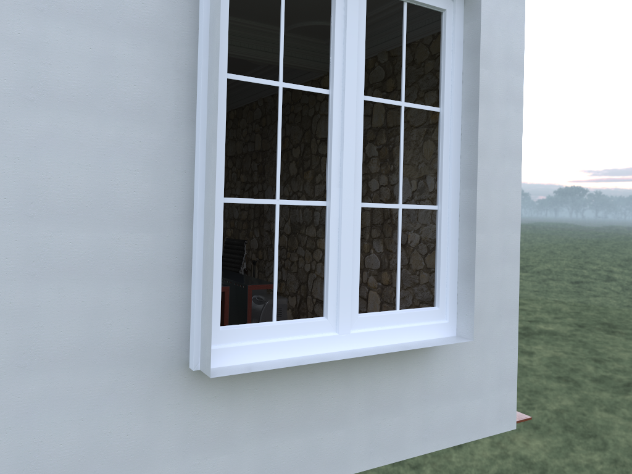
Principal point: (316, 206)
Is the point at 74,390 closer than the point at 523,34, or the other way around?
the point at 74,390

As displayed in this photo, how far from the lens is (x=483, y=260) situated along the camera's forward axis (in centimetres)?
339

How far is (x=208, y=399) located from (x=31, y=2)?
1.80 meters

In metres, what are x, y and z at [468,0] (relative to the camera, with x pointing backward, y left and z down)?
(-3.07, -0.86, -1.15)

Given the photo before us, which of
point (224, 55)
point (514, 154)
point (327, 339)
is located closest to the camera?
point (224, 55)

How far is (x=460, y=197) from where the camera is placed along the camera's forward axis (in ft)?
10.1

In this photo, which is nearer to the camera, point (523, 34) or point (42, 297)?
point (42, 297)

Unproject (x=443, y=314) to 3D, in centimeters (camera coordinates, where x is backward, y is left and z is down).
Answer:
(-305, -71, 60)

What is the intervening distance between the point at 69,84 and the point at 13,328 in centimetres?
96

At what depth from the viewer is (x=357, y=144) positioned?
2.74m

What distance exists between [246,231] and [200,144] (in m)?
4.98

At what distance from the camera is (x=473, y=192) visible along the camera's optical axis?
300 cm

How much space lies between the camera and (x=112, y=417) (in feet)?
7.39

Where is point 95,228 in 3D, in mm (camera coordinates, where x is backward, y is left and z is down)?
(-2216, 895, 90)

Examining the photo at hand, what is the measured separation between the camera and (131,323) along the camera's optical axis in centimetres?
229

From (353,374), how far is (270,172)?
4.09 m

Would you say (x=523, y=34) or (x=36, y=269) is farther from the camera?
(x=523, y=34)

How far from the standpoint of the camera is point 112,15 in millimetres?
2245

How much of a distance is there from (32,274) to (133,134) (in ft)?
2.23

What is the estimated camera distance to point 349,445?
2872mm

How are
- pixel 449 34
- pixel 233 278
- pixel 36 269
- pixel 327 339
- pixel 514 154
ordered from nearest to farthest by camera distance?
pixel 36 269, pixel 327 339, pixel 449 34, pixel 514 154, pixel 233 278

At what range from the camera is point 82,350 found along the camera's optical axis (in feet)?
7.19

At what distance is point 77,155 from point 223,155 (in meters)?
0.58
